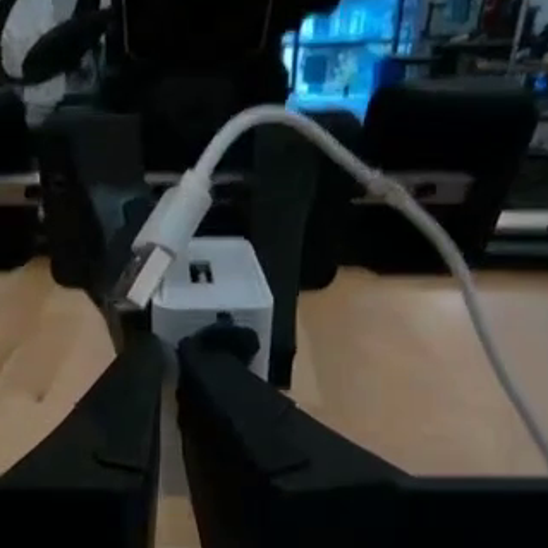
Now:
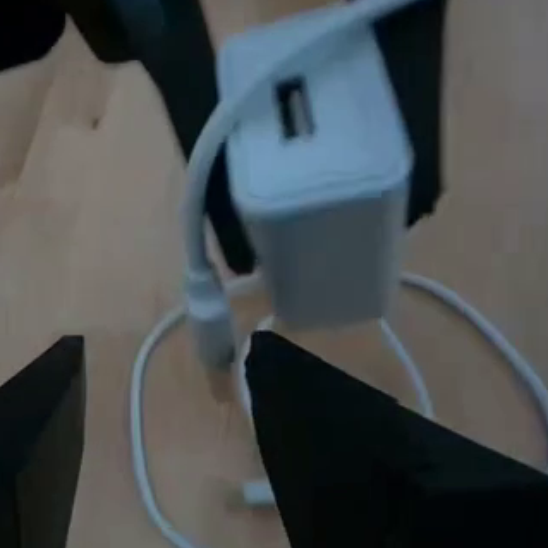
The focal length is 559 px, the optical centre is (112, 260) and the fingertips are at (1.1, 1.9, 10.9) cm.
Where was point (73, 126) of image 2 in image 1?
[20, 397]
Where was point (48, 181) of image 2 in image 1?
out of view
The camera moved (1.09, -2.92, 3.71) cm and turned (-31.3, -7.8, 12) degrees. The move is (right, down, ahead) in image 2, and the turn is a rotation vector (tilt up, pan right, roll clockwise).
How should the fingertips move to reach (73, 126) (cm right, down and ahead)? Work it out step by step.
In image 1: (20, 397)
Lens distortion: small
With the camera's turn undone = (20, 397) rotated by (31.3, 7.8, -12) degrees = (95, 94)
Shift in y = 94 - 126 = -32 px
Pixels from centre = 94 - 260 = -166 px
Depth = (focal length × move down - pixels from centre × move ahead) / shift = (559 × (-2.92) - (-166) × 3.71) / (-32) = (-1632.28 - (-615.86)) / (-32) = -1016.42 / (-32) = 31.8 cm
Right of the camera = (x - centre x) × depth / focal length = (73 - 112) × 31.8 / 559 = -2.2 cm
Down from the camera = (y - centre y) × depth / focal length = (126 - 260) × 31.8 / 559 = -7.6 cm
Offset = (right, down, depth) - fingertips = (-2.2, -7.6, 31.8) - (1.1, 1.9, 10.9) = (-3.3, -9.5, 20.9) cm
Between the fingers? no
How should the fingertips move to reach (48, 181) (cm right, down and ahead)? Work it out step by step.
In image 1: out of view, so can't triangulate
Estimated depth ≈ 29.6 cm
Right of the camera = (x - centre x) × depth / focal length = (48 - 112) × 29.6 / 559 = -3.4 cm
Down from the camera = (y - centre y) × depth / focal length = (181 - 260) × 29.6 / 559 = -4.2 cm
Offset = (right, down, depth) - fingertips = (-3.4, -4.2, 29.6) - (1.1, 1.9, 10.9) = (-4.5, -6.1, 18.7) cm
Between the fingers? no
